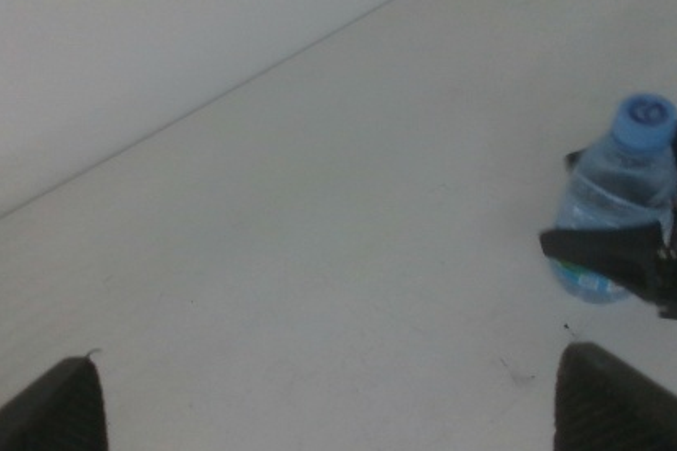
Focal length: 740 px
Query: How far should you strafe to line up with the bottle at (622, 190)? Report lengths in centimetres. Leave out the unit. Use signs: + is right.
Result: 18.2
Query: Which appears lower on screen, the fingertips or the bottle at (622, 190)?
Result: the fingertips
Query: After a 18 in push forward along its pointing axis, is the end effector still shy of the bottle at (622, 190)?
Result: nope
